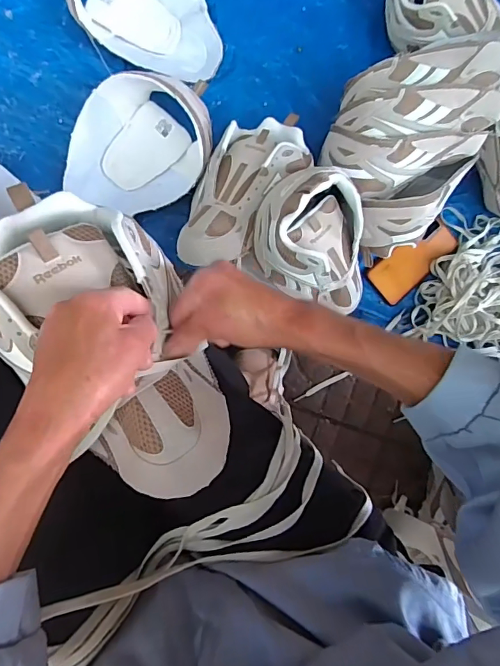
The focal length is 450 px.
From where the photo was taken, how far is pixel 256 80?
0.695 m

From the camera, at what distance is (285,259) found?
1.817ft

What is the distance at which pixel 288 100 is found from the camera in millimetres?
696

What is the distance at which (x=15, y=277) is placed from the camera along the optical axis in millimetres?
308

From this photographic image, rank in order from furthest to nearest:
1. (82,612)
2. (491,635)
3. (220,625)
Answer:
(82,612) → (220,625) → (491,635)

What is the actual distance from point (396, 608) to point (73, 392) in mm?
268

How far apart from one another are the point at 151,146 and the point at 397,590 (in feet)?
2.065

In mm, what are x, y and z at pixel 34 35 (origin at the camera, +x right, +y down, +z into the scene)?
(-326, -452, 654)

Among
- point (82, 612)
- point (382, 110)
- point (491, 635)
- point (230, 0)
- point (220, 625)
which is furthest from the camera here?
point (230, 0)

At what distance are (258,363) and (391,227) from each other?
0.269 metres

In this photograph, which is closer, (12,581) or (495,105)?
(12,581)

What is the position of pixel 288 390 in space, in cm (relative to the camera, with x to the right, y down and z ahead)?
(6.3, 9.2, 73.8)

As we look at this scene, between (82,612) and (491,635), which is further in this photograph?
(82,612)

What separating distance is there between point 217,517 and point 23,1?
30.47 inches

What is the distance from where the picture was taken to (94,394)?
9.75 inches

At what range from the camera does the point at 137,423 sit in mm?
323

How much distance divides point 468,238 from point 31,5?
0.782m

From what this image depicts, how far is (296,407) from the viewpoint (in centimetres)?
74.2

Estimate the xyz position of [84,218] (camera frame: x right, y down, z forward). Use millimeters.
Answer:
(-136, -95, 366)

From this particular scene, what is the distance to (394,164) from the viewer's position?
1.931 feet

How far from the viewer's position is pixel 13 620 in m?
0.242

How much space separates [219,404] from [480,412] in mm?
187

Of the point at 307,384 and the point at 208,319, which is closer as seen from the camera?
the point at 208,319
